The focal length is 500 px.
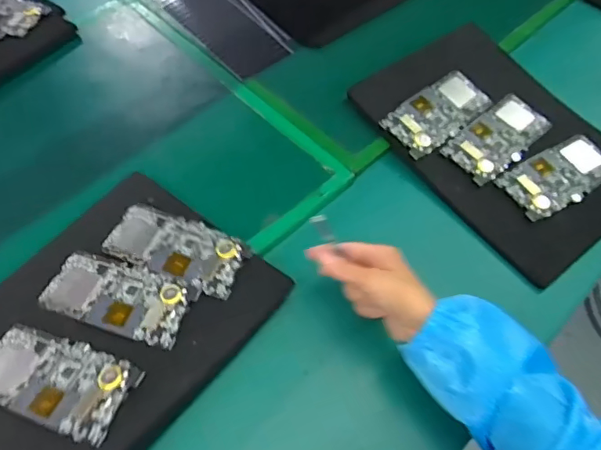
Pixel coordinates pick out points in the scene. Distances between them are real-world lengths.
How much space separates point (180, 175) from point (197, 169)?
24mm

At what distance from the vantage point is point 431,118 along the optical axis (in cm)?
65.2

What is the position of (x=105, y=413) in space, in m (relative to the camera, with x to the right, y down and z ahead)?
(-0.166, 0.161, 0.424)

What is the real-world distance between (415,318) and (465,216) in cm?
21.0

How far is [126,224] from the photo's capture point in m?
0.568

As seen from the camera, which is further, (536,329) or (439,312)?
(536,329)

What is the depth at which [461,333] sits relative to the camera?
1.387ft

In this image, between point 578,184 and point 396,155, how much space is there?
0.226m

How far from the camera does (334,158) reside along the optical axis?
2.066 feet

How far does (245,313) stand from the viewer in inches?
20.55

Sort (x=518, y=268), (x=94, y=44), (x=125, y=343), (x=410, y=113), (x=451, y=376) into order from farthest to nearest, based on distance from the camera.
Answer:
(x=94, y=44), (x=410, y=113), (x=518, y=268), (x=125, y=343), (x=451, y=376)

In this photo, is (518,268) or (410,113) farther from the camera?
(410,113)

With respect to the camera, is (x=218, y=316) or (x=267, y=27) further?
(x=267, y=27)

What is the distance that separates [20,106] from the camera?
688 mm

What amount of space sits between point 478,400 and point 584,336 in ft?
3.571

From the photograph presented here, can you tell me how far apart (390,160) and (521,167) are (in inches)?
6.39

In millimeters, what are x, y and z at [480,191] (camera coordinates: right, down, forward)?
(222, -41, 623)

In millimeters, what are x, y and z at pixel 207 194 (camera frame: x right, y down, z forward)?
(-117, -38, 630)

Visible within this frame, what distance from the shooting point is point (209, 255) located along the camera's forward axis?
542 mm

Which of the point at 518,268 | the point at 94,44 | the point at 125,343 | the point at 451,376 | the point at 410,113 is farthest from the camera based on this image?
the point at 94,44

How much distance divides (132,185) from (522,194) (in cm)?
47.1

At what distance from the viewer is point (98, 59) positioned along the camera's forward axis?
2.407ft

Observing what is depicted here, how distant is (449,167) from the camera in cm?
63.5
